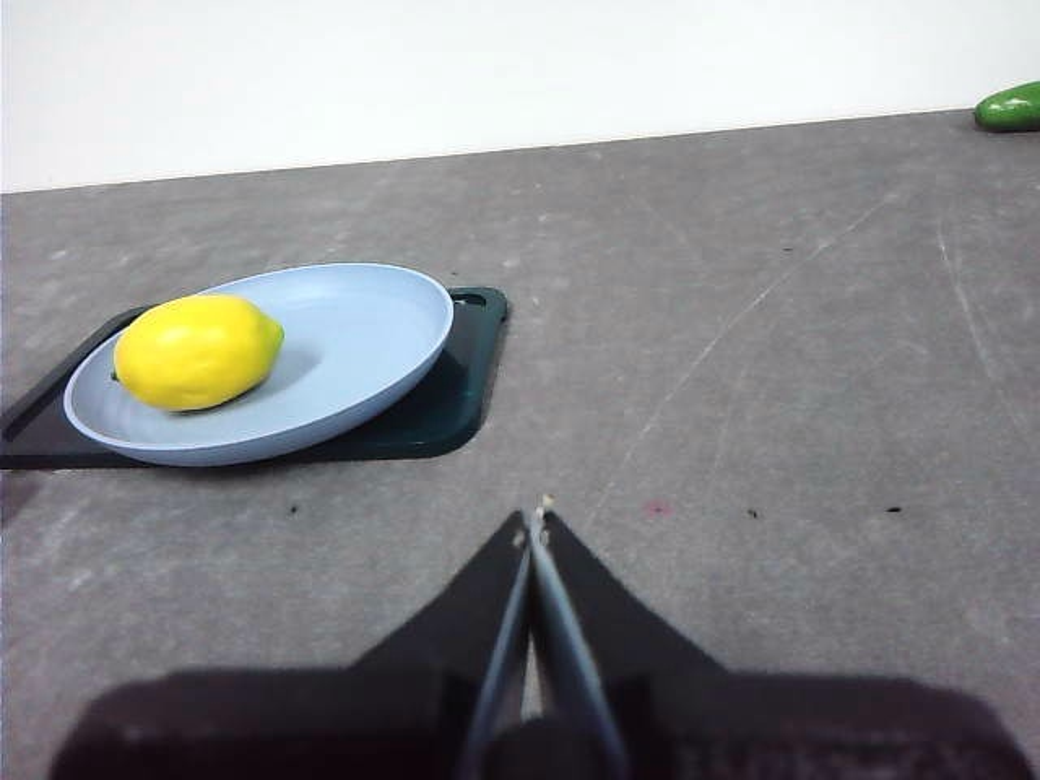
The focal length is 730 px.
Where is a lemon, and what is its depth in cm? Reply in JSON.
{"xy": [197, 350], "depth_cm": 35.4}
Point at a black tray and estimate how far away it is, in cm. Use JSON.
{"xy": [439, 415], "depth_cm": 36.5}
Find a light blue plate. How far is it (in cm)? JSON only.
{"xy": [366, 325], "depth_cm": 43.5}
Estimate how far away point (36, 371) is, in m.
0.467
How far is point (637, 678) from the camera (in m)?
0.063
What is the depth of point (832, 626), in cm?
24.5
